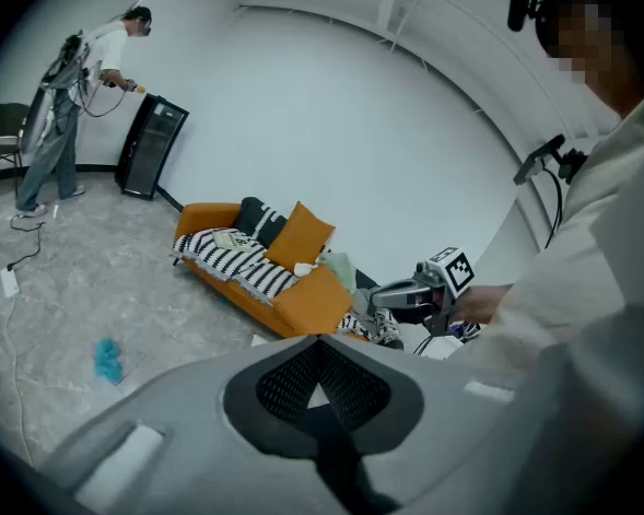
Compute the depth of the surface at x=223, y=119 in camera coordinates.
1.20 metres
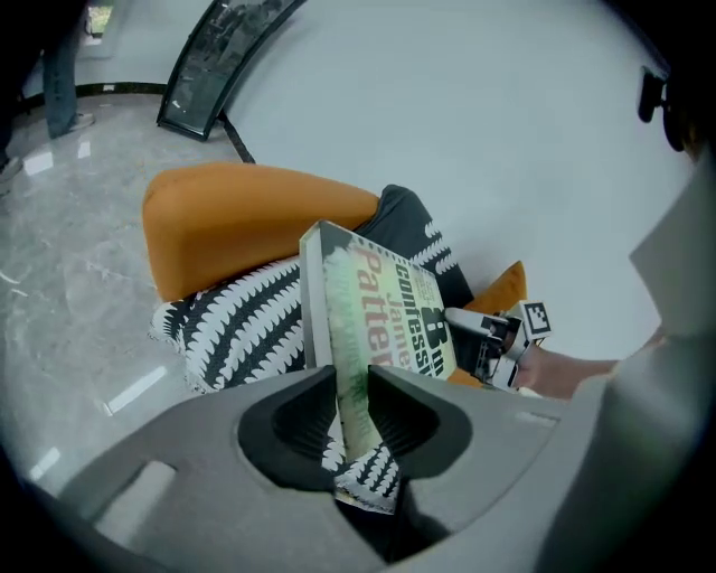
Compute the depth of the surface at x=424, y=250 in camera coordinates.
0.55 metres
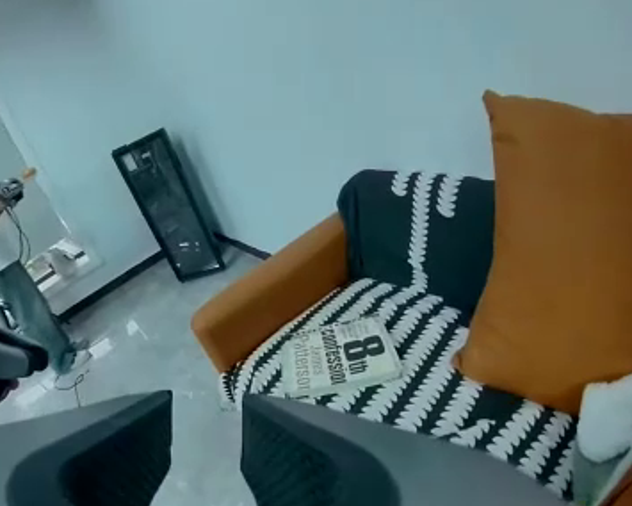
Compute the depth of the surface at x=226, y=497 in camera coordinates.
0.62 metres
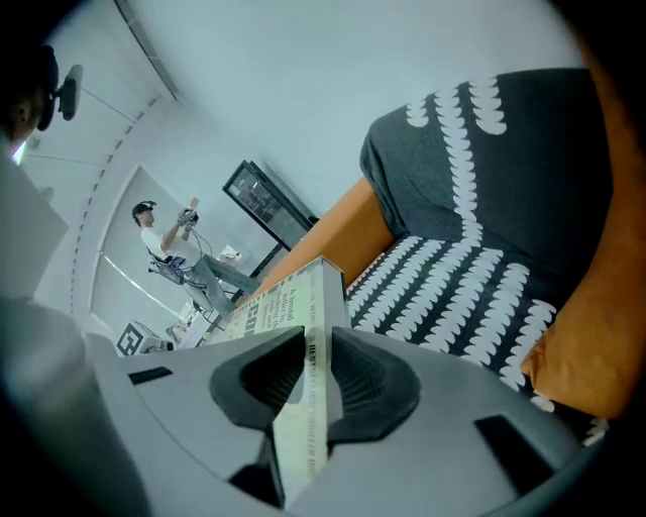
Compute the depth of the surface at x=435, y=241 in camera coordinates.
0.33 metres
